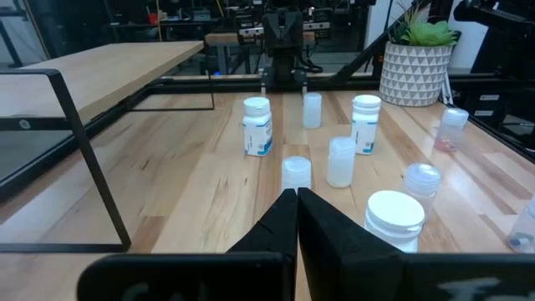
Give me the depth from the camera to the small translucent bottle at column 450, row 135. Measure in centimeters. 41.3 cm.
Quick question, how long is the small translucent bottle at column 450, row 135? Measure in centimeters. 6.8 cm.
